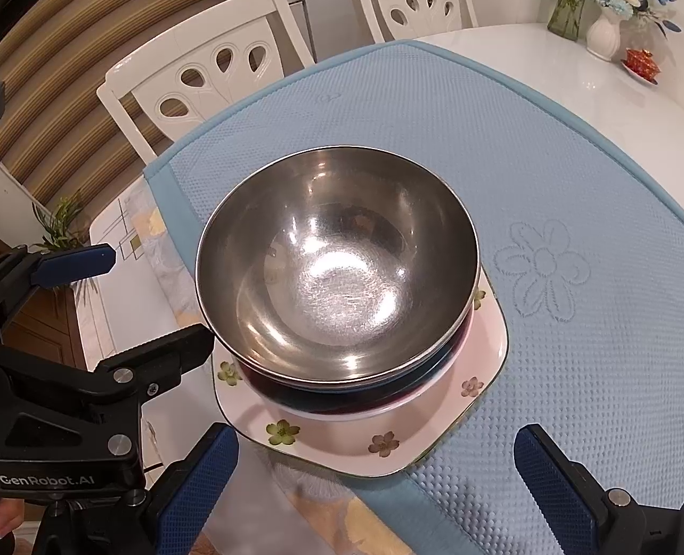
The range from the camera to pixel [400, 171] is 120mm.
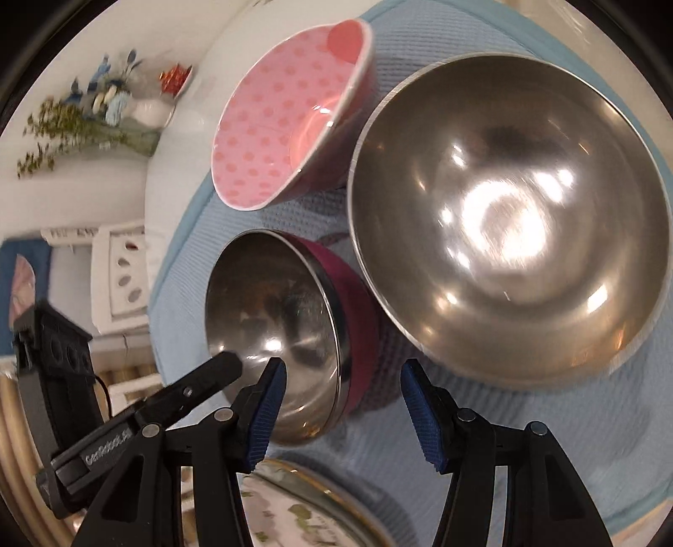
The range from the camera to pixel [226, 179] is 153mm.
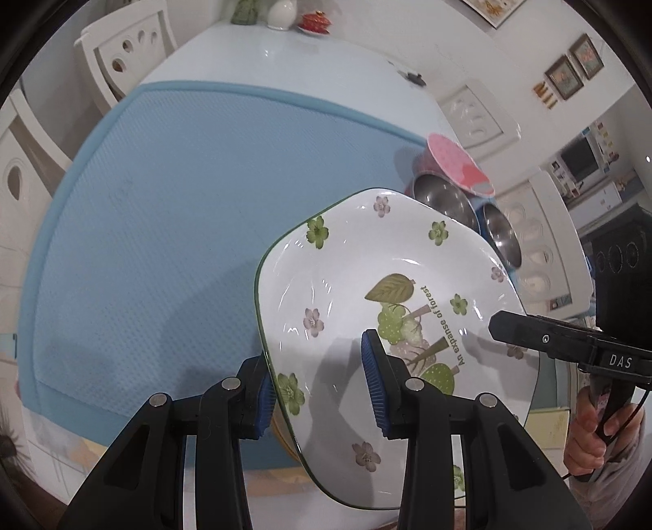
The range from the camera to pixel [230, 73] is 296mm.
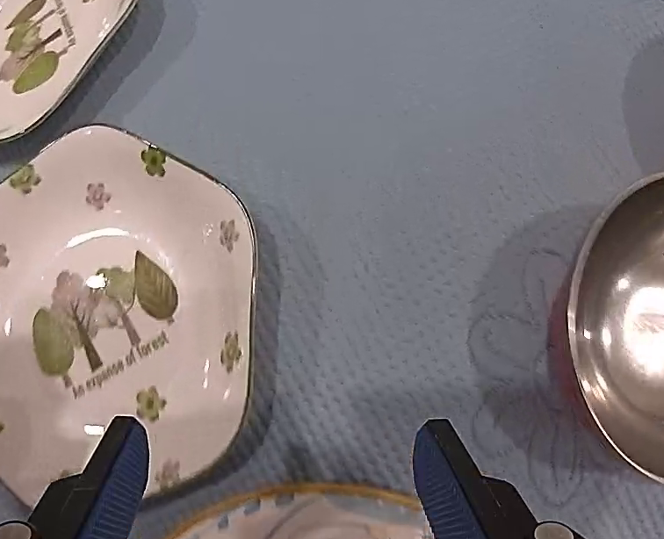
The range from the camera to pixel [382, 130] is 254mm.
